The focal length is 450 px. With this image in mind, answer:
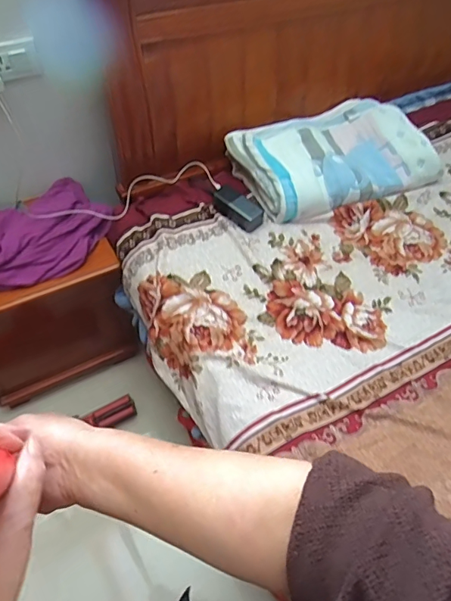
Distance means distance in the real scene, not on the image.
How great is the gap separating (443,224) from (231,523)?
105.7 centimetres

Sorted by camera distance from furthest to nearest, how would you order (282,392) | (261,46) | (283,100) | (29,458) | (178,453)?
1. (283,100)
2. (261,46)
3. (282,392)
4. (178,453)
5. (29,458)

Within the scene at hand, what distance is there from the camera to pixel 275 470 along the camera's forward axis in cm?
30.7

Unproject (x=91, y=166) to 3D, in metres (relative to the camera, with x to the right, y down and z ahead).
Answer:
(-0.357, -0.357, 1.193)

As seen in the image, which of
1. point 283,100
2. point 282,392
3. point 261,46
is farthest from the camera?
point 283,100

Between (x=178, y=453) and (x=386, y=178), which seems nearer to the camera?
(x=178, y=453)

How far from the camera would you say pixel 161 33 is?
0.921 metres

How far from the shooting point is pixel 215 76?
1039 mm

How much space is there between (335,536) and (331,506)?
0.63 inches

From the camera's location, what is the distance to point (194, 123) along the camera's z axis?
42.83 inches

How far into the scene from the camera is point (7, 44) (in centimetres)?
90.0

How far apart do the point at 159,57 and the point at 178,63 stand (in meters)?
0.050

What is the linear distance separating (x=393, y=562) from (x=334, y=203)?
3.168 feet

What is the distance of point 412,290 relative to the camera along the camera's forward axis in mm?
1016

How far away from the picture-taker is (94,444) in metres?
0.345

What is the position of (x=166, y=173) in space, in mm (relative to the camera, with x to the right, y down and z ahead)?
(-152, -324, 1141)

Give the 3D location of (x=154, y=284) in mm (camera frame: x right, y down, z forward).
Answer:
(-152, -34, 967)

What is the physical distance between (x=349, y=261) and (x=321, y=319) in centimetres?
19.9

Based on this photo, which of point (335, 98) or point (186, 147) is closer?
point (186, 147)

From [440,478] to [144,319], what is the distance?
2.187 feet

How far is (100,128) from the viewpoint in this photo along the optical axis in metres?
1.144

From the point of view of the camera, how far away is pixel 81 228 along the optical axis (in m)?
1.057

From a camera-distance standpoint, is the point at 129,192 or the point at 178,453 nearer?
the point at 178,453
